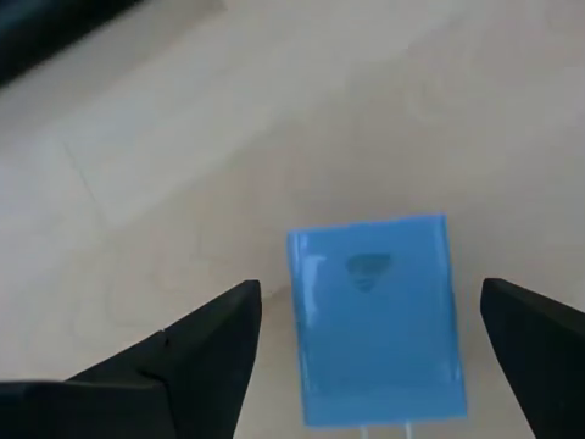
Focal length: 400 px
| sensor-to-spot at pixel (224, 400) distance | 8 cm. |
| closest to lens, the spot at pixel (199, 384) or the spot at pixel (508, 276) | The spot at pixel (199, 384). |
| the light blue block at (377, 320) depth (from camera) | 10 cm. |
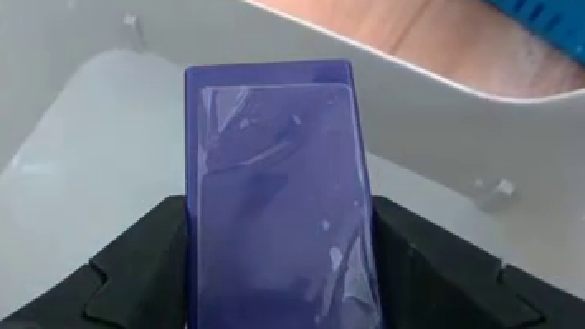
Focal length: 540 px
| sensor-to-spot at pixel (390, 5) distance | 23 cm. |
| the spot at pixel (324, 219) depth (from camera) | 9 cm. |
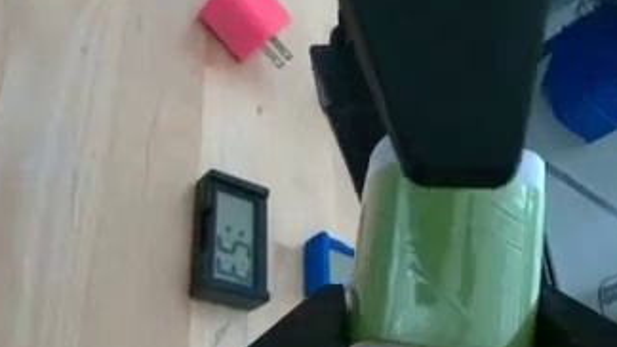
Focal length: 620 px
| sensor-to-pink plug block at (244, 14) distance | 35 cm. |
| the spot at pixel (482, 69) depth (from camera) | 6 cm. |
